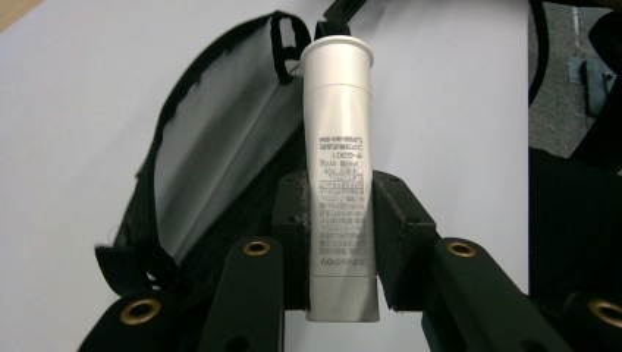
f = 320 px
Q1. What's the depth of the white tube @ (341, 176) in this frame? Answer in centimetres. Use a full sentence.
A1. From where the picture was taken, the white tube @ (341, 176) is about 10.4 centimetres away.

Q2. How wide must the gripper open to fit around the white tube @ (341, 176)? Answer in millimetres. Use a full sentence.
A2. For the white tube @ (341, 176), the width is 21 millimetres.

